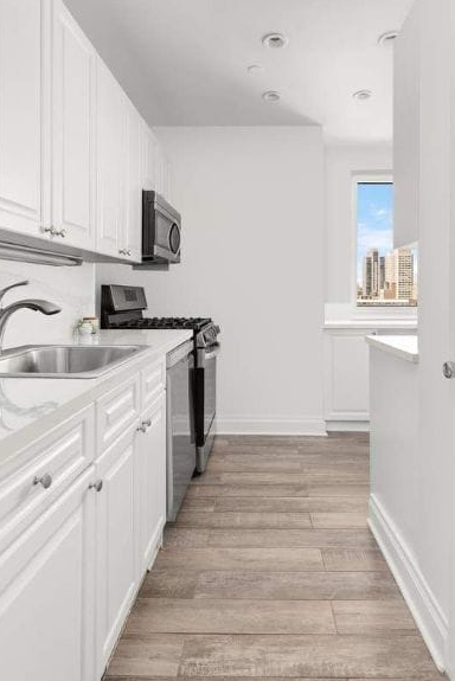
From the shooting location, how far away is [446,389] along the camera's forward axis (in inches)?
61.7

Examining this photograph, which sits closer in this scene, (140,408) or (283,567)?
(140,408)

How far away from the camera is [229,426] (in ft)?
14.1

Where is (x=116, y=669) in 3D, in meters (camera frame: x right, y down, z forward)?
(-0.32, 0.96, 1.64)

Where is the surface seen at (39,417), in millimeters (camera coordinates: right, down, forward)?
(-356, 143, 1020)

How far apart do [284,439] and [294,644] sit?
242 centimetres

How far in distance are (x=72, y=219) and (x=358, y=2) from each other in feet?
5.80

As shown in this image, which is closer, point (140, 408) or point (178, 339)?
point (140, 408)

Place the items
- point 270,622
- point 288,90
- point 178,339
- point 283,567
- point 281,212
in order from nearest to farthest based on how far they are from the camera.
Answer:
point 270,622
point 283,567
point 178,339
point 288,90
point 281,212

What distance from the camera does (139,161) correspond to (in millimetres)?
2997

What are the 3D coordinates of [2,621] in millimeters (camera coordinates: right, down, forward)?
(-355, 442, 882)

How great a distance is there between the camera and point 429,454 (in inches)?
67.8

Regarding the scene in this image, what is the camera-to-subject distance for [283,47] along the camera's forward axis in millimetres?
2863

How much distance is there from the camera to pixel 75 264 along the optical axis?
2.64 meters

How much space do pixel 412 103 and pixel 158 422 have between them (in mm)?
1624

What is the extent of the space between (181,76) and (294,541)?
2832 mm

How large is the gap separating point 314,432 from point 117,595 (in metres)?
2.81

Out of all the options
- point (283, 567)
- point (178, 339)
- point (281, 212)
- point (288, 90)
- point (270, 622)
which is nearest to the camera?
point (270, 622)

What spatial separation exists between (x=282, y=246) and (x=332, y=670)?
3.11 m

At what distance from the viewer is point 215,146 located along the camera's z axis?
13.7 feet

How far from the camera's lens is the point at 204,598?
1.99 meters

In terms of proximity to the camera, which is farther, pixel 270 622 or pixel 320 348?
pixel 320 348

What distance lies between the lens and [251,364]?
4.27 m
